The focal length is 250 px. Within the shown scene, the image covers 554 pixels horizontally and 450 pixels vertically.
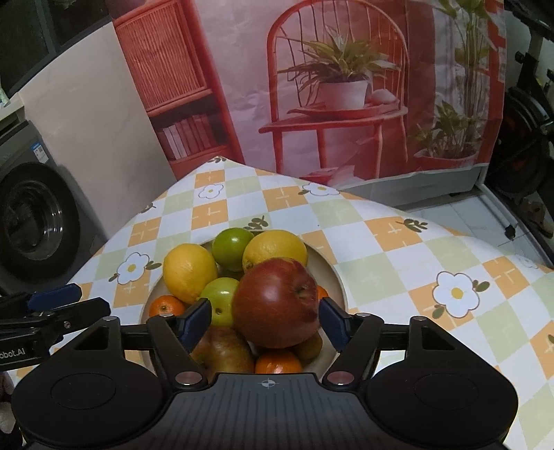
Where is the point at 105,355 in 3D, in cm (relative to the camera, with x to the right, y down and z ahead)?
(-4.6, 3.3, 5.9)

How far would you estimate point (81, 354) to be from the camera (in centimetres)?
5.7

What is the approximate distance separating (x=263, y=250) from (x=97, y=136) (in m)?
1.048

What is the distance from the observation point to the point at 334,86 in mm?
585

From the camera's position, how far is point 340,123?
2.173ft

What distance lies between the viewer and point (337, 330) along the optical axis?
0.102 metres

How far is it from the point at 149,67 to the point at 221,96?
0.684ft

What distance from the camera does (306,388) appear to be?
0.054m

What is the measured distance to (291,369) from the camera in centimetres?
16.3

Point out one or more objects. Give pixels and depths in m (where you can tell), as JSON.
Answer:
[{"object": "washing machine", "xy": [35, 221]}, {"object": "green apple", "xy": [221, 297], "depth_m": 0.202}, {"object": "red apple", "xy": [277, 301], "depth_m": 0.129}, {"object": "cream bowl", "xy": [334, 278], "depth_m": 0.222}]

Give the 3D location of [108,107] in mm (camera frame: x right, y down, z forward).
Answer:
(-613, -529, 779)

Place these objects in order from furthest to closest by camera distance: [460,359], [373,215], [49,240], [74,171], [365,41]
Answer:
[74,171] → [49,240] → [365,41] → [373,215] → [460,359]

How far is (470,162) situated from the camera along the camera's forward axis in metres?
0.763

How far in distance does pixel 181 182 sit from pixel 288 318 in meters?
0.406

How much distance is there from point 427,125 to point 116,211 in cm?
137.9

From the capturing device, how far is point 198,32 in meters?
0.445

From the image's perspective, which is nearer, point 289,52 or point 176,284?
point 176,284

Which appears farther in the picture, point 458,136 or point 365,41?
point 458,136
